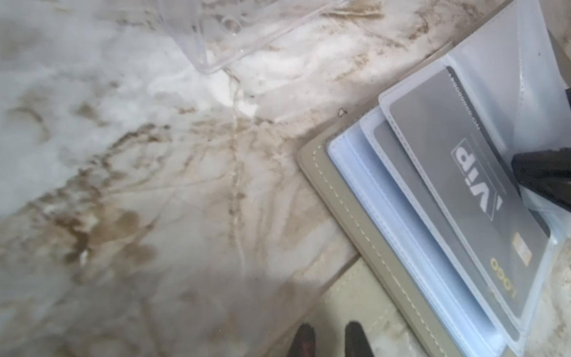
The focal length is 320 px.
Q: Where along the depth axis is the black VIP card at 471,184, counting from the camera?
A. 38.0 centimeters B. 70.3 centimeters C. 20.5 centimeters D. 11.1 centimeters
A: D. 11.1 centimeters
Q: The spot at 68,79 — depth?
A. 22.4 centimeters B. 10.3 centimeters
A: B. 10.3 centimeters
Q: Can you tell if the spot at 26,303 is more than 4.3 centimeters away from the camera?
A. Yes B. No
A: A. Yes
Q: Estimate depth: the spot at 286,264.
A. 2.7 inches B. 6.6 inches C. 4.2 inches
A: C. 4.2 inches
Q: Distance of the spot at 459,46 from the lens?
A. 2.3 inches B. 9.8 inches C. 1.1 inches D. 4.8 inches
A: D. 4.8 inches
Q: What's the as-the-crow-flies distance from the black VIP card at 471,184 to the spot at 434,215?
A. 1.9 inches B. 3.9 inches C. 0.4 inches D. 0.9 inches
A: D. 0.9 inches
